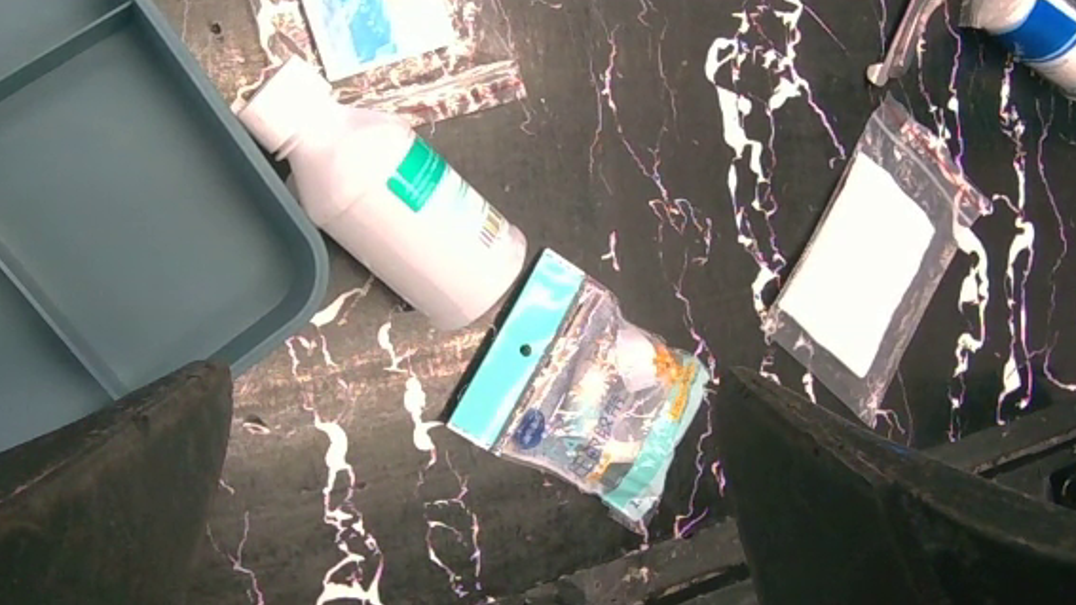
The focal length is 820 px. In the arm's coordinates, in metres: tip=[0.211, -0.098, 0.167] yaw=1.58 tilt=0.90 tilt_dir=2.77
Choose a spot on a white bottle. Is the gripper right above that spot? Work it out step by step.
White bottle: pixel (376, 188)
Going straight down, the gripper lands at: (310, 315)
Offset right in the image ≈ 0.016 m
Offset up in the image ≈ 0.041 m
Image right, in the arm's axes = (cos(yaw), sin(yaw)) = (cos(1.58), sin(1.58)) = (-0.009, 1.000)
Image up, in the arm's axes = (-sin(yaw), cos(yaw)) = (-1.000, -0.009)
Move = offset right × image right + offset up × image up = 0.016 × (-0.009, 1.000) + 0.041 × (-1.000, -0.009) = (-0.041, 0.016) m
New position = tip + move = (0.211, -0.098) + (-0.041, 0.016) = (0.170, -0.082) m
Length of the move = √((-0.041)² + 0.016²) = 0.044 m
Lined up (within 0.02 m)? 0.044 ≥ 0.02, so no
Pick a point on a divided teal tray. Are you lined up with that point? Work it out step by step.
Divided teal tray: pixel (2, 228)
Going straight down, the gripper lands at: (310, 315)
Offset right in the image ≈ -0.090 m
Offset up in the image ≈ 0.029 m
Image right, in the arm's axes = (cos(yaw), sin(yaw)) = (cos(1.58), sin(1.58)) = (-0.009, 1.000)
Image up, in the arm's axes = (-sin(yaw), cos(yaw)) = (-1.000, -0.009)
Move = offset right × image right + offset up × image up = -0.090 × (-0.009, 1.000) + 0.029 × (-1.000, -0.009) = (-0.028, -0.090) m
New position = tip + move = (0.211, -0.098) + (-0.028, -0.090) = (0.183, -0.188) m
Length of the move = √((-0.028)² + (-0.090)²) = 0.094 m
Lined up (within 0.02 m)? 0.094 ≥ 0.02, so no
